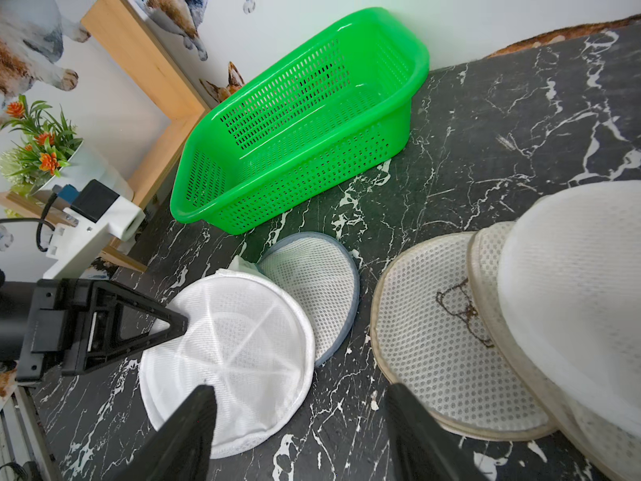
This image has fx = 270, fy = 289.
Give me the range from the camera to point column 25, row 153. Answer: About 16 inches from the camera.
Camera-to-point column 323, row 276 range? Answer: Point column 323, row 276 sits about 13 inches away.
What's the depth to point column 593, row 465? Answer: Depth: 7 inches.
How far from the camera would you say point column 619, row 156 is? Answer: Looks like 10 inches.
Is point column 259, row 162 or point column 555, row 168 the nearer one? Answer: The nearer one is point column 555, row 168.
Say the depth of point column 590, row 25. Answer: It's about 15 inches away.
